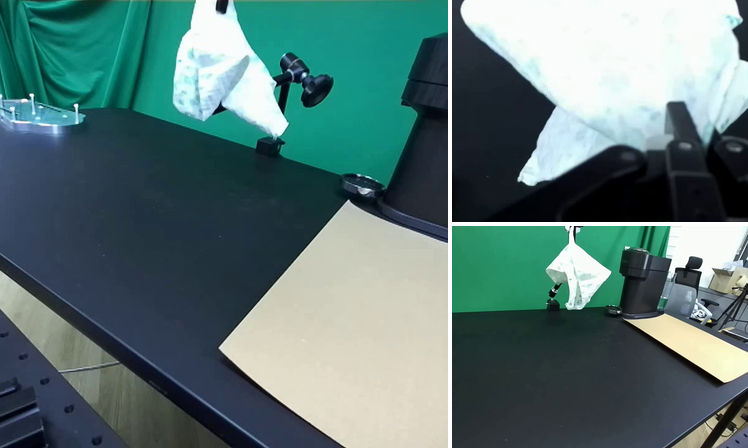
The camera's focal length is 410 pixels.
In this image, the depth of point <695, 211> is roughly nine centimetres.
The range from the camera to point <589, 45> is eighteen centimetres.
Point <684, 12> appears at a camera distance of eighteen centimetres.
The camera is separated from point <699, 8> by eighteen centimetres.
